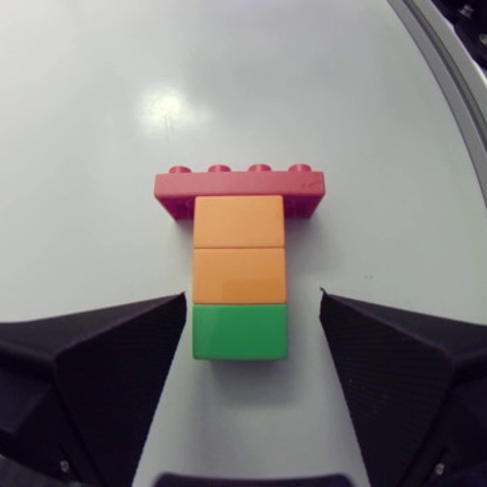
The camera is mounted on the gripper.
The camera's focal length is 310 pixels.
**Measure the width of the orange block at x=240, y=275 from the image. Round it.**
roughly 2 cm

**From the image, estimate how long the green block at x=240, y=330 really is. Round it.**
roughly 3 cm

**need distance the orange block at x=240, y=275 to the green block at x=240, y=330
Round it.**
roughly 2 cm

**What does the orange block at x=240, y=275 measure lengthwise? Round it.**
roughly 3 cm

**What is the distance between the camera and the green block at x=240, y=330? Round it.**
roughly 10 cm

